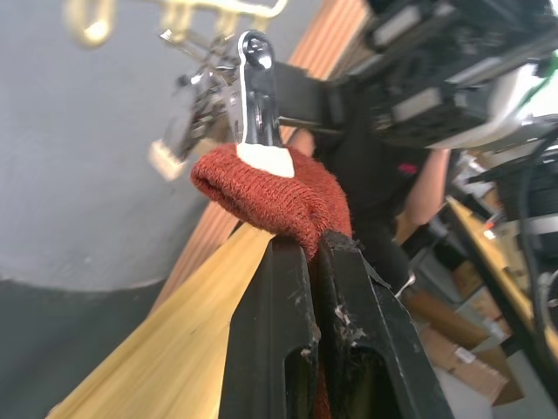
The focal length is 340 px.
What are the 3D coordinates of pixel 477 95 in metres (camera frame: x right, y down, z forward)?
(0.074, -0.044, 0.126)

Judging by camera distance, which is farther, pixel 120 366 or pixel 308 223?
pixel 120 366

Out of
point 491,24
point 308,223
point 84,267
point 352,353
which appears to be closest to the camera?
point 352,353

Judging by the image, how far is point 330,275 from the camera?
71mm

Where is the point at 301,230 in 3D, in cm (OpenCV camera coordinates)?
(0.6, 0.4, 8.1)

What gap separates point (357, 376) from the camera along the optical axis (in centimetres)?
6.0

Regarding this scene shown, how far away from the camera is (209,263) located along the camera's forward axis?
0.42m

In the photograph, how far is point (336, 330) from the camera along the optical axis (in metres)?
0.06

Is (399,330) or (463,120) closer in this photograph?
(399,330)

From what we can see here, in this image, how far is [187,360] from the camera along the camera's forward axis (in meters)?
0.31

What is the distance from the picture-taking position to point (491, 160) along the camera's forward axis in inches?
8.73

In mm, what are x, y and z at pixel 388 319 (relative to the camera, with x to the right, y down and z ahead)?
(21, 20, 65)

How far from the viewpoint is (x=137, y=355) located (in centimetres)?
29.0

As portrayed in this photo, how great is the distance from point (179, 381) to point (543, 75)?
31.6cm

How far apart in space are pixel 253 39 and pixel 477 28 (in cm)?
7.6

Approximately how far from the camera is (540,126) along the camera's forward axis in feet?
0.60

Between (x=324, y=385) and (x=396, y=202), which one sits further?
(x=396, y=202)

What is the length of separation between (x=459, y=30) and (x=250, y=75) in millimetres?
74

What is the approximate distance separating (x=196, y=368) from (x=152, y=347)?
1.72 inches

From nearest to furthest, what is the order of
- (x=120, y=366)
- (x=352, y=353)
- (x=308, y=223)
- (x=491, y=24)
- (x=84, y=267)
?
(x=352, y=353), (x=308, y=223), (x=491, y=24), (x=120, y=366), (x=84, y=267)

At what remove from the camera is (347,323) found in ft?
0.20

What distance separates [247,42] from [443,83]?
0.07 meters
